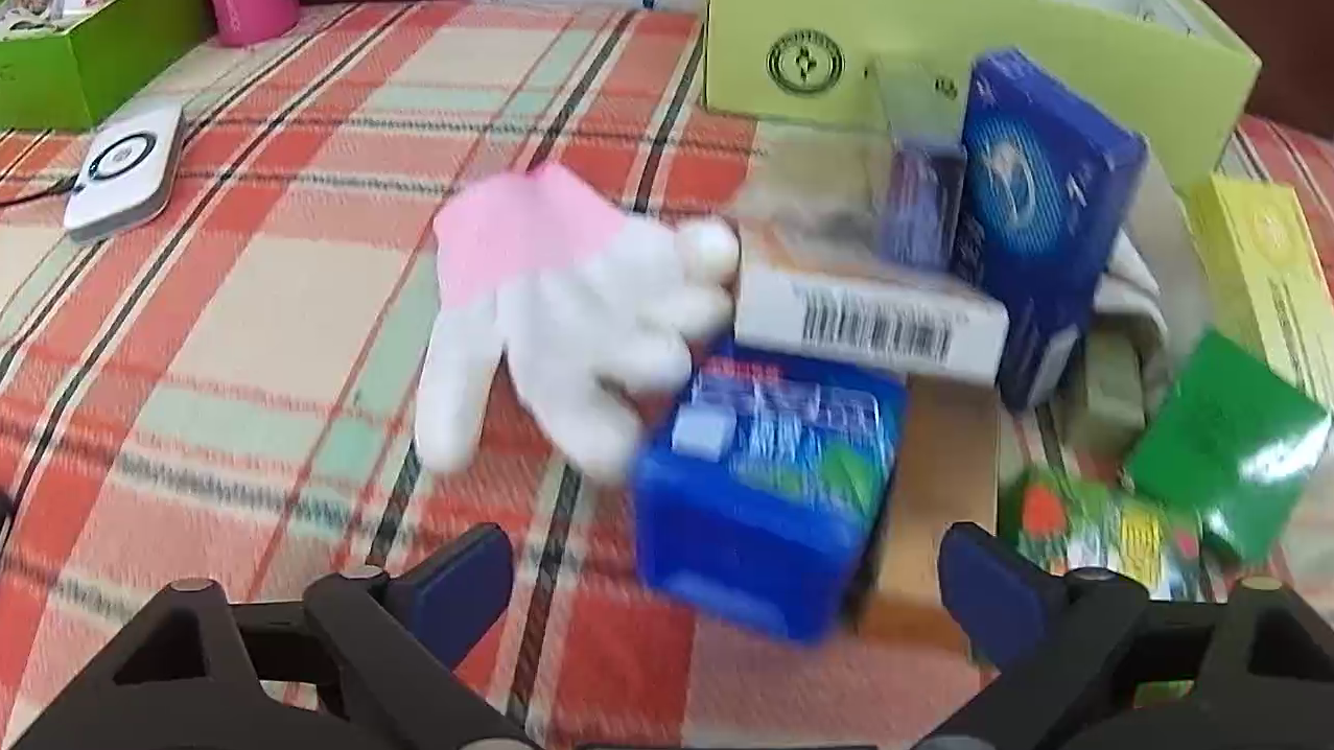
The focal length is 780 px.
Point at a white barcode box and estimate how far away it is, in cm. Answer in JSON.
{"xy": [866, 313], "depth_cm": 18.3}
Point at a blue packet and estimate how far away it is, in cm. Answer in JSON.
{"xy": [770, 482], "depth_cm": 16.9}
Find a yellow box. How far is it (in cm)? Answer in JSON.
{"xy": [1267, 275], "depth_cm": 24.8}
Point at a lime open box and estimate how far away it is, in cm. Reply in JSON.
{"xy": [954, 0], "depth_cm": 31.1}
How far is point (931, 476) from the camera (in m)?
0.21
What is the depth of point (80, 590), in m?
0.17
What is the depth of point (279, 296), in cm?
26.7
